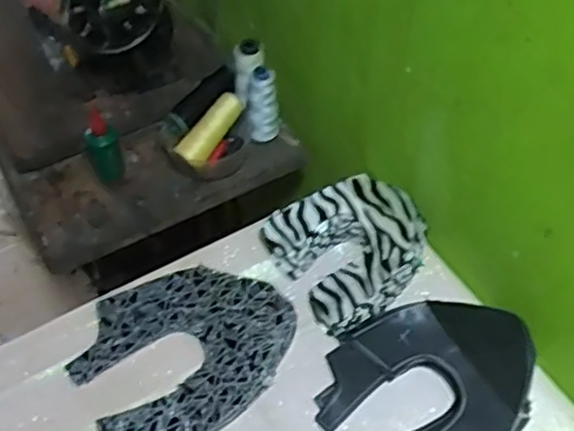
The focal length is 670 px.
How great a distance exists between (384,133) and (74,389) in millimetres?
477

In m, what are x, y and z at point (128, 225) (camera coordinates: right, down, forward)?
(-0.202, 0.013, 0.843)

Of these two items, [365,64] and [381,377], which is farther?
[365,64]

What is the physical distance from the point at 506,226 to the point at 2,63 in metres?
0.82

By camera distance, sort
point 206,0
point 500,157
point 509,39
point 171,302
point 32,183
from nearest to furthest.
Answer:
1. point 509,39
2. point 500,157
3. point 171,302
4. point 32,183
5. point 206,0

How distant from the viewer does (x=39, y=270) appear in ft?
5.42

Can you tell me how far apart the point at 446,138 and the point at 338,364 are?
10.90 inches

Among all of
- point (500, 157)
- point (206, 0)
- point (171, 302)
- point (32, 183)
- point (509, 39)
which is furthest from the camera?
point (206, 0)

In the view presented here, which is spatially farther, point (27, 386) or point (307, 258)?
point (307, 258)

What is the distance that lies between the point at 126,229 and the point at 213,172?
14.2 centimetres

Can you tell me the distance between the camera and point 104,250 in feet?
2.77

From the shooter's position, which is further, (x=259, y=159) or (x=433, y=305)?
(x=259, y=159)

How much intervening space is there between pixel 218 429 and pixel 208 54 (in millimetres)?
538

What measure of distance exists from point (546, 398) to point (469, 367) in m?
0.09

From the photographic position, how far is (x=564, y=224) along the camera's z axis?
2.040 ft

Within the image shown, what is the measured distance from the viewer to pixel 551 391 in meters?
0.71

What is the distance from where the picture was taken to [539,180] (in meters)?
0.63

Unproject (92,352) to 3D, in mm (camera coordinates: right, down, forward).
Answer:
(-213, 150, 722)

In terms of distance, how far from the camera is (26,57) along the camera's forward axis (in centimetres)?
105.5

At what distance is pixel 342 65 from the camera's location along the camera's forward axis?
2.816 ft

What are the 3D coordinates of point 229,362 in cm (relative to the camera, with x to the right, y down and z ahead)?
(-6.1, 15.5, 70.5)

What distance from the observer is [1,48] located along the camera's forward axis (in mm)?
1062

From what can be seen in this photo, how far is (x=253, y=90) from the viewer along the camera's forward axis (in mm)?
894
